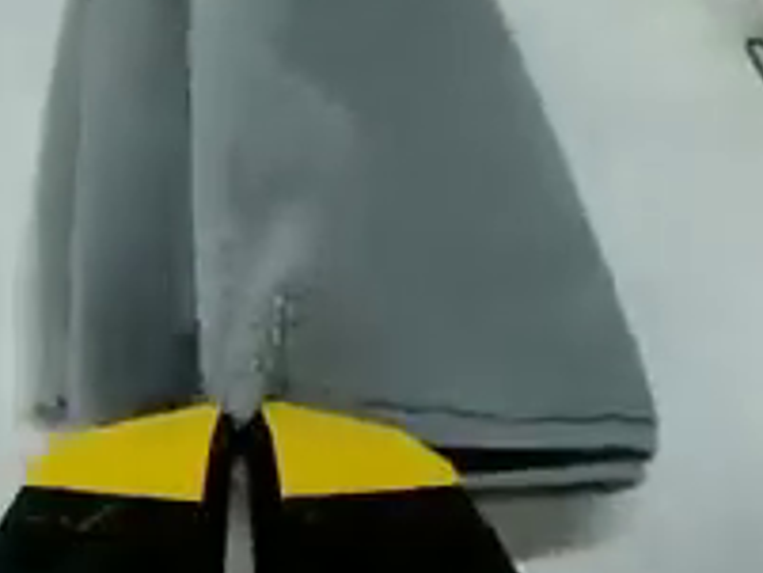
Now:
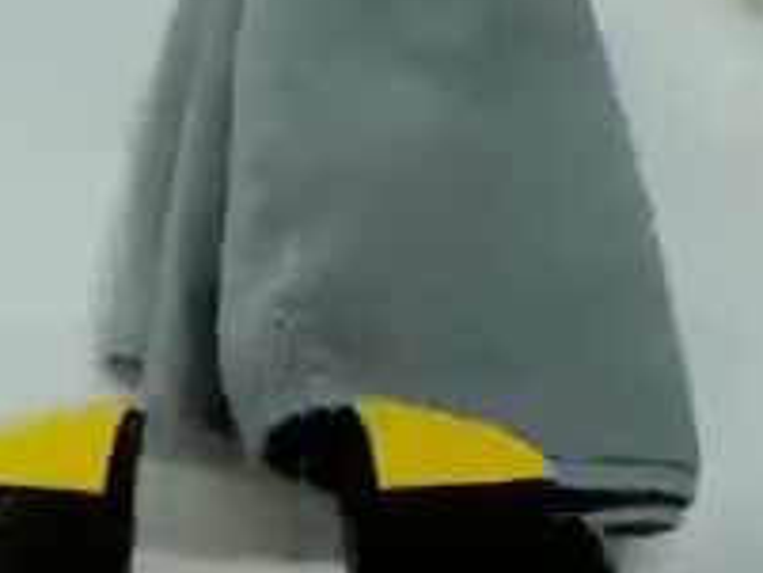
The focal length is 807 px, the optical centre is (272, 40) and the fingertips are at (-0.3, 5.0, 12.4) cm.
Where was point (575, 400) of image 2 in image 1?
[524, 365]
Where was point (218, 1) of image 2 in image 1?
[104, 45]
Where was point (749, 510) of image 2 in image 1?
[721, 460]
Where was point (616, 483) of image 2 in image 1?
[572, 441]
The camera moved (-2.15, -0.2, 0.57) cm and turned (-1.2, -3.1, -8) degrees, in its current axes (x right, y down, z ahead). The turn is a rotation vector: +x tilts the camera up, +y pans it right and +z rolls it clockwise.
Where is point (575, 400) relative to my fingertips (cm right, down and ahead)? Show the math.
In image 1: (524, 365)
Lens distortion: too large to triangulate
Depth by eye ≈ 19.3 cm
Right of the camera ≈ 8.3 cm
Down from the camera ≈ 9.8 cm
Offset = (right, down, depth) - fingertips = (8.3, 9.8, 19.3) - (-0.3, 5.0, 12.4) = (8.6, 4.8, 6.9) cm
Is that point where the fingertips would close? no
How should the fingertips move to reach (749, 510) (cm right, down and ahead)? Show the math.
In image 1: (721, 460)
Lens distortion: too large to triangulate
Depth by eye ≈ 23.0 cm
Right of the camera ≈ 18.4 cm
Down from the camera ≈ 18.1 cm
Offset = (right, down, depth) - fingertips = (18.4, 18.1, 23.0) - (-0.3, 5.0, 12.4) = (18.7, 13.1, 10.6) cm
Is that point where the fingertips would close? no
